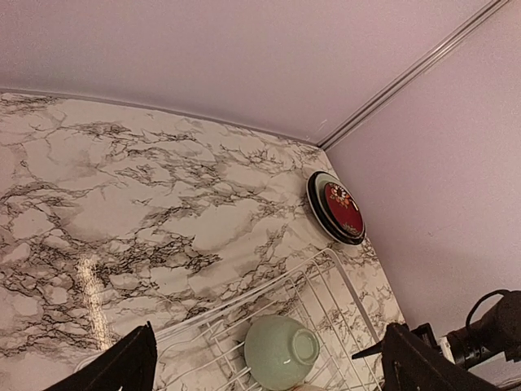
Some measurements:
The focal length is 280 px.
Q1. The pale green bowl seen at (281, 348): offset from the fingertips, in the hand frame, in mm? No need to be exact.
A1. right: 19, down: 221 and forward: 151

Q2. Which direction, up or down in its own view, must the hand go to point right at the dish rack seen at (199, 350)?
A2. down

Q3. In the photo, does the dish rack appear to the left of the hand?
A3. yes

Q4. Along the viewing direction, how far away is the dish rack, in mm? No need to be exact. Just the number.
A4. 325

